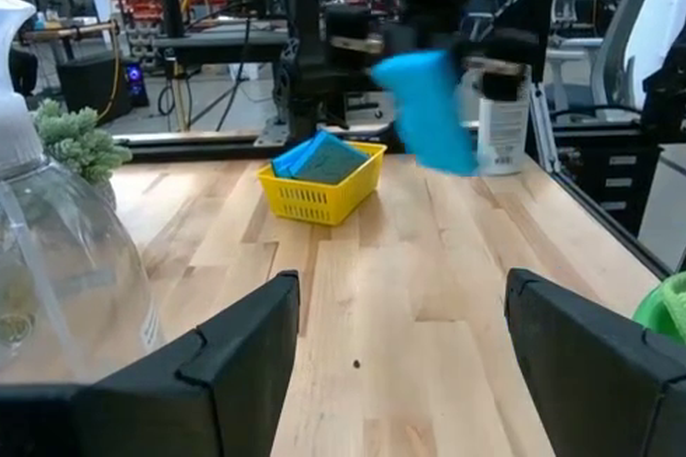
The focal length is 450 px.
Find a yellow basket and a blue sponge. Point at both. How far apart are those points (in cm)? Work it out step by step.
Yellow basket: at (321, 203), depth ~ 52.7 cm
Blue sponge: at (417, 76), depth ~ 33.8 cm
Gap across the image ~ 12.9 cm
Depth gap = 52.7 - 33.8 = 18.9 cm
Total distance = sqrt(gap across the image**2 + depth gap**2) = sqrt(12.9**2 + 18.9**2) = 22.9 cm
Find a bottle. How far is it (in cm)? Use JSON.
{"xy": [34, 311], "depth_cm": 16.5}
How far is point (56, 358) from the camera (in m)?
0.172
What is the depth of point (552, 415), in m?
0.085
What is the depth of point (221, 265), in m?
0.466
